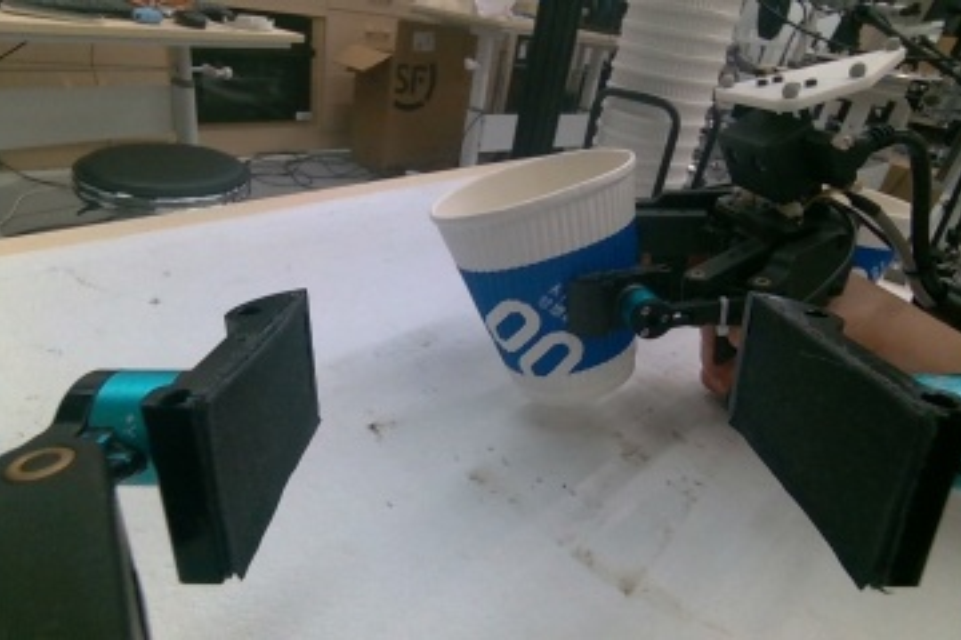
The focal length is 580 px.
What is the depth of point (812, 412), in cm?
8.3
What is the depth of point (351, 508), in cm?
21.4
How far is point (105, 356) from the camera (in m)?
0.269
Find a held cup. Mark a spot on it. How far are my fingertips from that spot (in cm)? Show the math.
Where the fingertips would meet: pixel (522, 357), depth ≈ 11.4 cm
Held cup: pixel (548, 281), depth ≈ 22.3 cm
Forward = object depth - fingertip depth = 22.3 - 11.4 = 10.9 cm
Right of the fingertips ≈ 2.0 cm
Down from the fingertips ≈ -2.2 cm
Distance = √(forward² + right² + down²) = √(10.9² + 2.0² + (-2.2)²) = 11.3 cm
